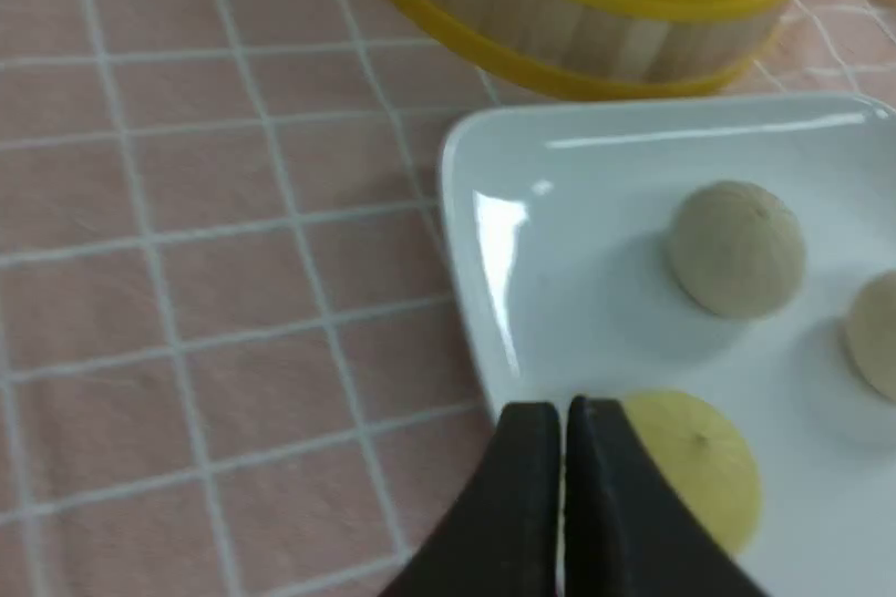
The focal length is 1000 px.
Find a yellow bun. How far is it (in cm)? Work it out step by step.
Position in the image: (702, 464)
Edge pixels: (654, 391), (757, 528)
Size in the image = sqrt((757 - 654)**2 + (528 - 391)**2) = 171 px
Actual size ~ 5.0 cm
Depth = focal length * actual size / size in the image = 1000 * 5.0 / 171 = 29.2 cm
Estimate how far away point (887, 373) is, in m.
0.36
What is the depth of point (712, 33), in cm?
41.3
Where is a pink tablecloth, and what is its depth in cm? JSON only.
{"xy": [85, 187], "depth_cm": 34.0}
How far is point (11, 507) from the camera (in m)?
0.28
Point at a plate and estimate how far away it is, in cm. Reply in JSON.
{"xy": [496, 164], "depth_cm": 37.6}
